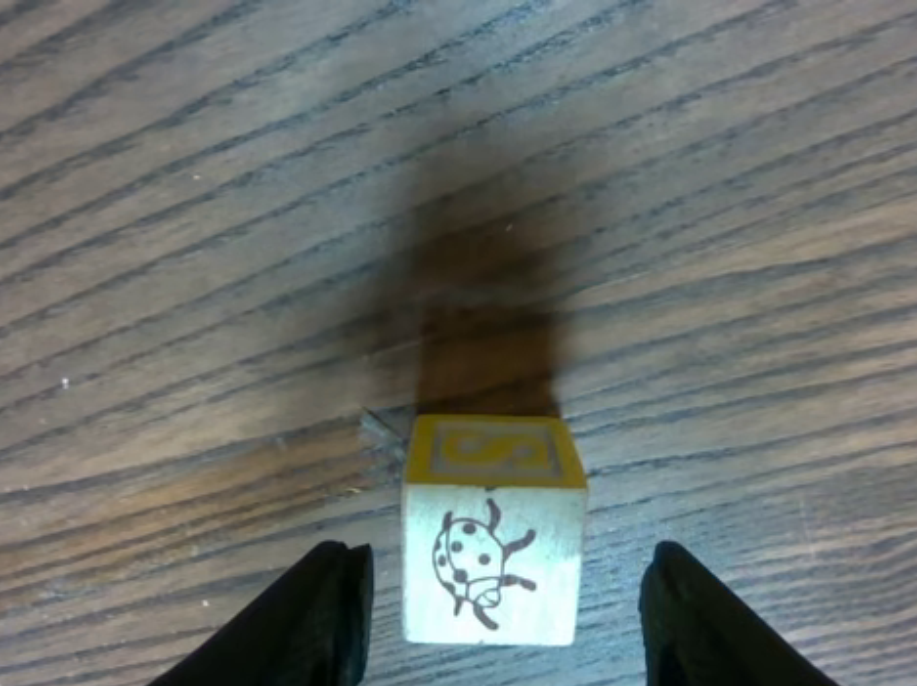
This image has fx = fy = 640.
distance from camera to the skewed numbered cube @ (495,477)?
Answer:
Around 0.102 meters.
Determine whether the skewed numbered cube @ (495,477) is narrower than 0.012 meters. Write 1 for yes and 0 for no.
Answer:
0
